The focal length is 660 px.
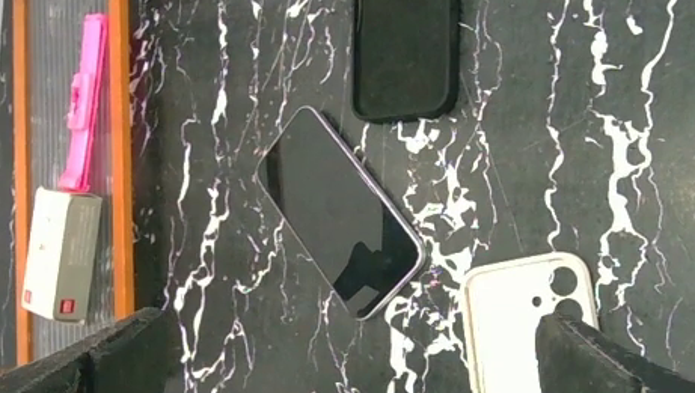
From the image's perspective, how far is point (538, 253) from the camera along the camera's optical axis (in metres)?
0.362

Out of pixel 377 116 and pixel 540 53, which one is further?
pixel 377 116

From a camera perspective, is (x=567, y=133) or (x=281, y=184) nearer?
(x=567, y=133)

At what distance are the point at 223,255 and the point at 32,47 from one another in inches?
13.54

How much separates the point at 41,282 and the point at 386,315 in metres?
0.336

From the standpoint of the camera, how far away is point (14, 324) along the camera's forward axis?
710mm

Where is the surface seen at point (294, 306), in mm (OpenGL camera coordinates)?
(-37, -80, -470)

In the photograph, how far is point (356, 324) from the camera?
1.425ft

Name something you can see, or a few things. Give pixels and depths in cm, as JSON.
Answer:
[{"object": "black case", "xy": [406, 0], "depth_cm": 43.2}]

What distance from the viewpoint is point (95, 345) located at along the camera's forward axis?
0.116 m

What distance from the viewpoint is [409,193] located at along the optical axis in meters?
0.420

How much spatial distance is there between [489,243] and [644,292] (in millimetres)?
92

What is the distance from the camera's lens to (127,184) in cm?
57.2

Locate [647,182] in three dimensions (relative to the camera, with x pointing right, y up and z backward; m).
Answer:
(0.155, 0.007, -0.330)

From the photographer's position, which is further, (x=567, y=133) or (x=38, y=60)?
(x=38, y=60)

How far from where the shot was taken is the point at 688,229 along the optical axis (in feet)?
1.035

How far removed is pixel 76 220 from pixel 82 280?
54 millimetres

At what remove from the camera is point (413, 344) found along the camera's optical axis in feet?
1.334
